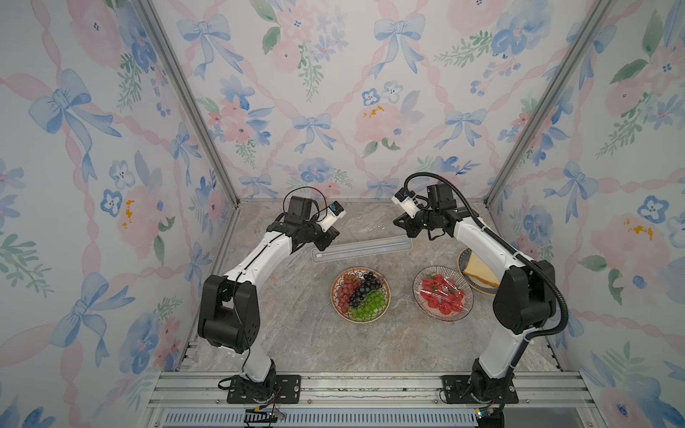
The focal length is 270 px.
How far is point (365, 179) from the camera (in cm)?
118.7
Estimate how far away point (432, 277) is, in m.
0.958
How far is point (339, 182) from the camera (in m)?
1.199
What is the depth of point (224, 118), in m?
0.965
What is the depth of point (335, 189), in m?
1.226
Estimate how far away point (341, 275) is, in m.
0.954
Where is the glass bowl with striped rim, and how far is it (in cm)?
(443, 285), 95.4 cm
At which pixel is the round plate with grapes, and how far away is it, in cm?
(358, 292), 90.4 cm
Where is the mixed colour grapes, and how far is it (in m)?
(357, 292), 0.902 m
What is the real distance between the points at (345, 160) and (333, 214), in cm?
41.4
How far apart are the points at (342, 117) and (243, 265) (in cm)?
67.8
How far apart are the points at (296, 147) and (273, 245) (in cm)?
59.8
